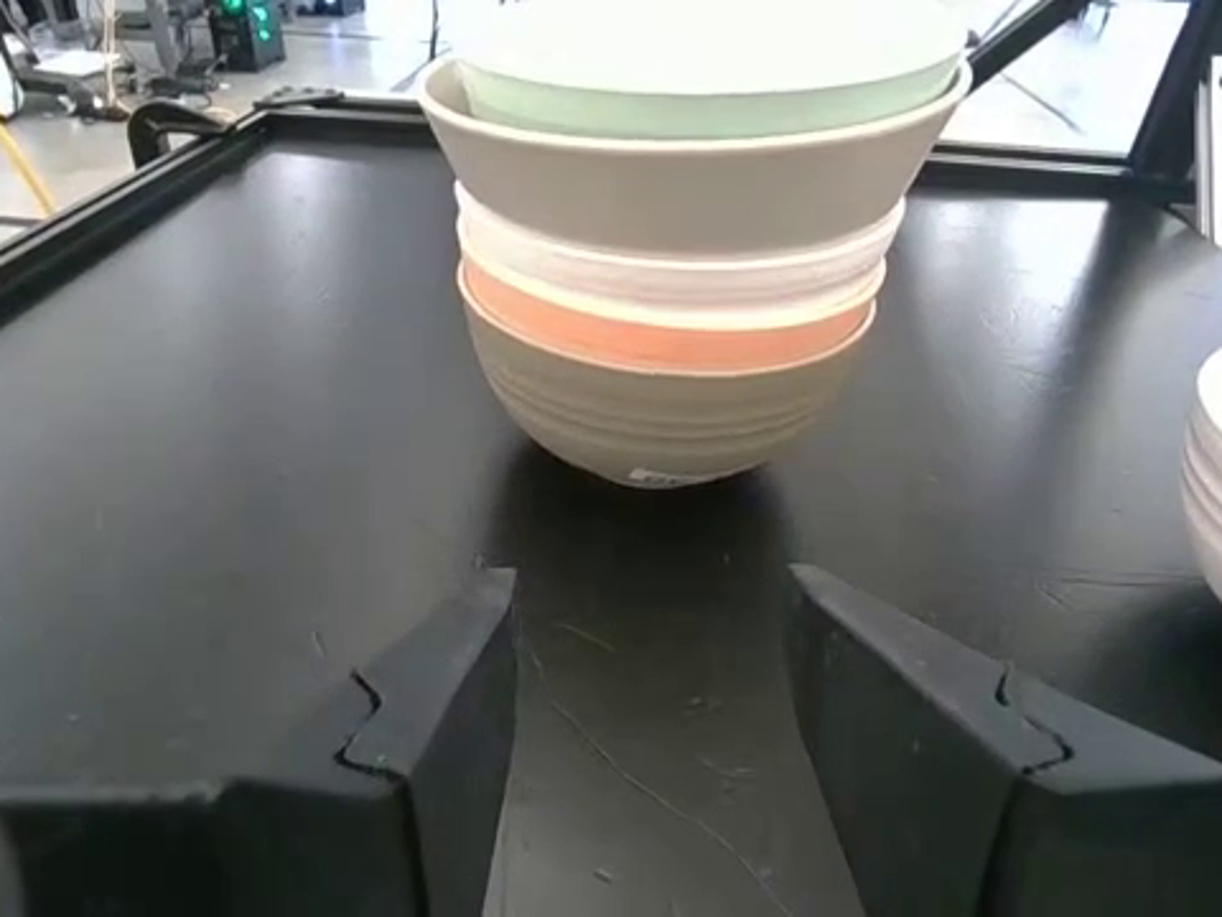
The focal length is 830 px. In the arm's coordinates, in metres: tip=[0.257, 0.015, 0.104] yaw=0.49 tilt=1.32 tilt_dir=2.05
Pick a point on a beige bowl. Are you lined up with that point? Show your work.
Beige bowl: at (660, 431)
Spot straight below the gripper: below the image
Error right in the image ≈ 0.017 m
Error up in the image ≈ 0.138 m
Image right, in the arm's axes = (cos(yaw), sin(yaw)) = (cos(0.49), sin(0.49)) = (0.882, 0.471)
Image up, in the arm's axes = (-sin(yaw), cos(yaw)) = (-0.471, 0.882)
Move = error right · image right + error up · image up = 0.017 · (0.882, 0.471) + 0.138 · (-0.471, 0.882) = (-0.050, 0.130) m
New position = tip + move = (0.257, 0.015) + (-0.050, 0.130) = (0.207, 0.145) m
Distance to move = √((-0.050)² + 0.130²) = 0.139 m
Lined up (within 0.02 m)? 0.139 ≥ 0.02, so no
